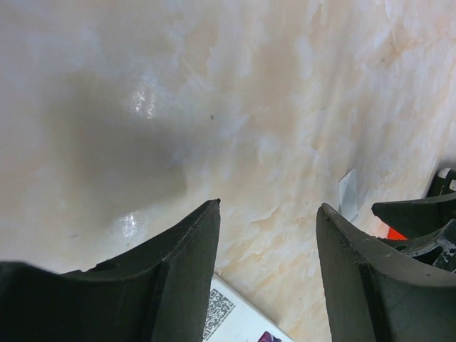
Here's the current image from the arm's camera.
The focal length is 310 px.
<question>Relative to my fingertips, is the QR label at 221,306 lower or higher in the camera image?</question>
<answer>lower</answer>
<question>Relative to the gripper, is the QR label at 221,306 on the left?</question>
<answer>yep</answer>
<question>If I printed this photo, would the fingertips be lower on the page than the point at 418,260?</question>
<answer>nope</answer>
